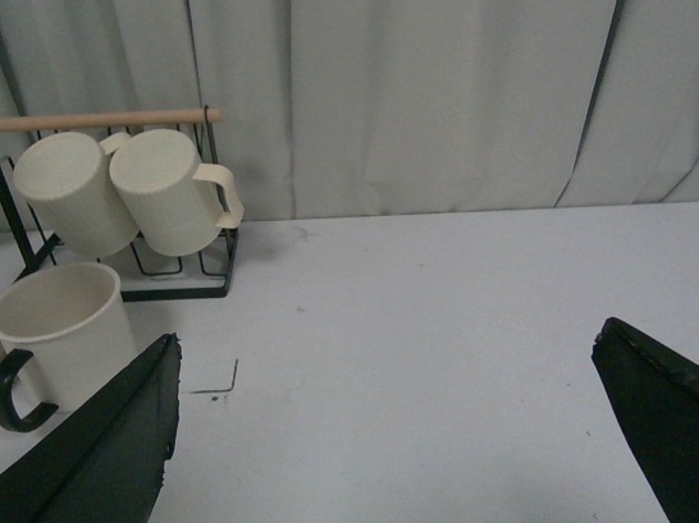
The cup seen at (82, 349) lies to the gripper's left.
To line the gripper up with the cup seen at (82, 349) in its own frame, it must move one hundred ninety-three millimetres down.
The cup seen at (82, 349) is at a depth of three hundred sixty-six millimetres.
